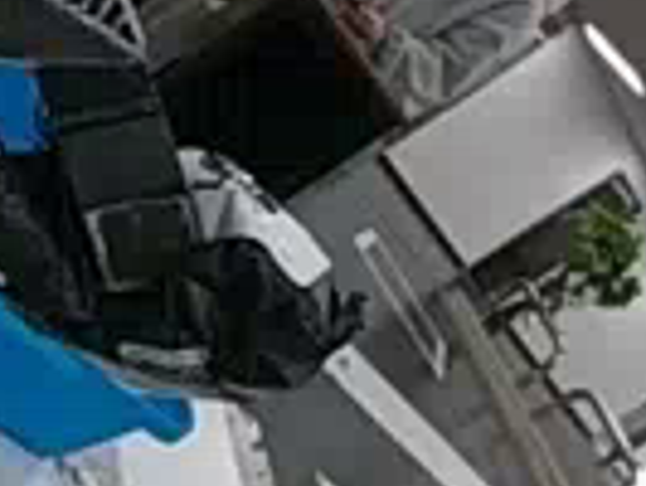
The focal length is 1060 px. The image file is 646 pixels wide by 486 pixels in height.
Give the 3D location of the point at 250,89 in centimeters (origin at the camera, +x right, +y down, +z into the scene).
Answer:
(-13.2, -29.7, 217.3)

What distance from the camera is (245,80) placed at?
2.17m

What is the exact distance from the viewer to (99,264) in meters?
0.27

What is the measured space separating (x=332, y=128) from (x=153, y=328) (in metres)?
1.89

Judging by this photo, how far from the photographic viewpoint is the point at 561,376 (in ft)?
24.28

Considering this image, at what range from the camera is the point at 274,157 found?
216.0 centimetres

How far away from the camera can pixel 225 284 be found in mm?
266

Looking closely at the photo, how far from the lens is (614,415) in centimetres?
725.8

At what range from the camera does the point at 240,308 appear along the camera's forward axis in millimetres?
264

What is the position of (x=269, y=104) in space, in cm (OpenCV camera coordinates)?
(-9.4, -26.8, 216.4)

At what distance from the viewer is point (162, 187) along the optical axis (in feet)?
0.90

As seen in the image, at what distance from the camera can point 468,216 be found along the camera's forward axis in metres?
7.74

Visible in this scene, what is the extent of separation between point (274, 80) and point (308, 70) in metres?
0.07

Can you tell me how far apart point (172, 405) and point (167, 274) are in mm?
332

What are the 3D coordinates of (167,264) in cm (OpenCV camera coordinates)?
(-3.6, 0.6, 26.6)

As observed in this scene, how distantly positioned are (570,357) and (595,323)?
302 mm
